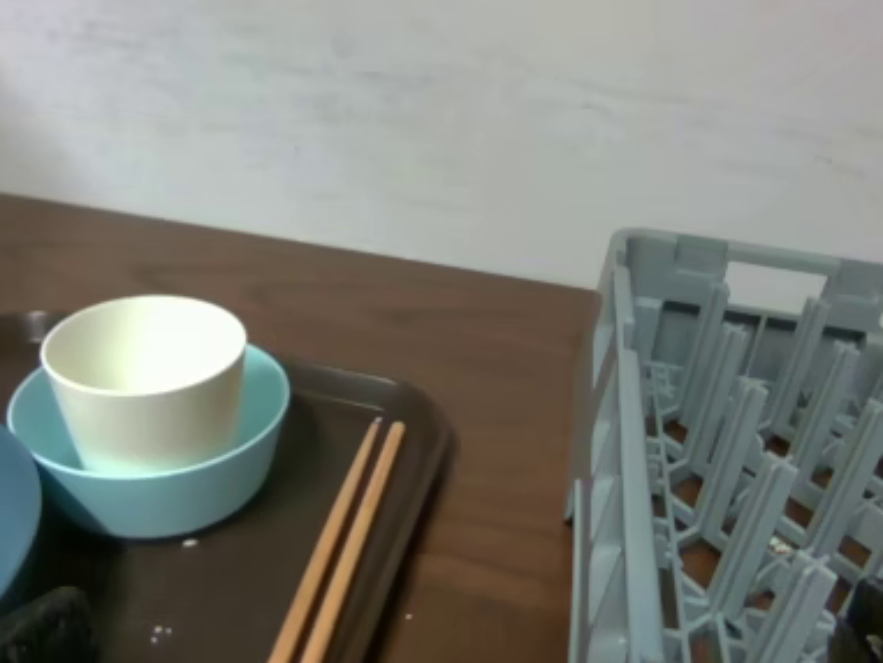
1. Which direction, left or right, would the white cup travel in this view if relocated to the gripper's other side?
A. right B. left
A
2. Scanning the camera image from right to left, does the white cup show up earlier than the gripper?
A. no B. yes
A
